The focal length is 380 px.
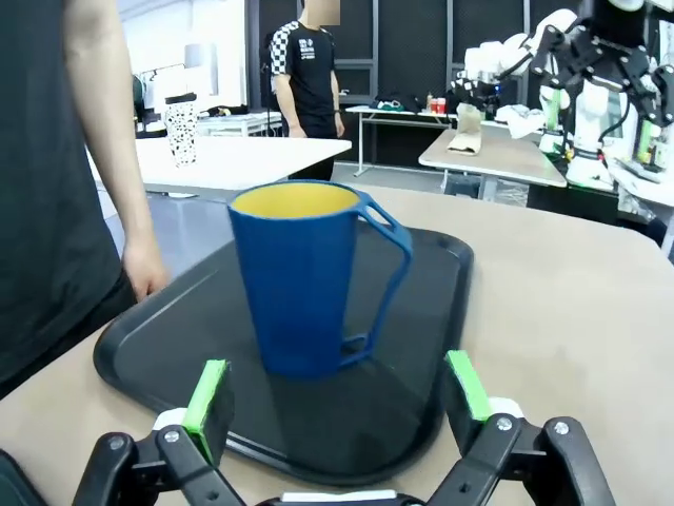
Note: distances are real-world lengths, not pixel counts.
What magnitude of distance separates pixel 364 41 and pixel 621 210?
348.3cm

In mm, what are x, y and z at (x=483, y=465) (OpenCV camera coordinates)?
(35, 48, 76)

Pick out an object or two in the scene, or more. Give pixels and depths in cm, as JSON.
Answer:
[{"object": "mug", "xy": [304, 277], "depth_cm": 20.9}]

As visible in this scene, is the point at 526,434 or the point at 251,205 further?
the point at 251,205

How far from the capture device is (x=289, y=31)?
5.604 feet

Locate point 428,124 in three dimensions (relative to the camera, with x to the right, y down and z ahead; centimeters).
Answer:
(93.4, -136.9, 364.7)

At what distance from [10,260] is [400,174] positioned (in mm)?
4205

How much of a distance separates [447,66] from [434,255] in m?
4.31

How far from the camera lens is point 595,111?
1207 mm

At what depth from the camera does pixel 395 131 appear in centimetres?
419.7

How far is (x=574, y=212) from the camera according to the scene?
4.535ft

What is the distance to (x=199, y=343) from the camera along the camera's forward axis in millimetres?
281

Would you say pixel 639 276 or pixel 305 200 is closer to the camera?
pixel 305 200

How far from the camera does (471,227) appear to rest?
19.95 inches

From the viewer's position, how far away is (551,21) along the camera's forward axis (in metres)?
1.13

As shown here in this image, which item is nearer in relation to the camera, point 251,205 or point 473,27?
point 251,205

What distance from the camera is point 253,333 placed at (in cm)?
29.5

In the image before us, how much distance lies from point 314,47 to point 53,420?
1.98 meters
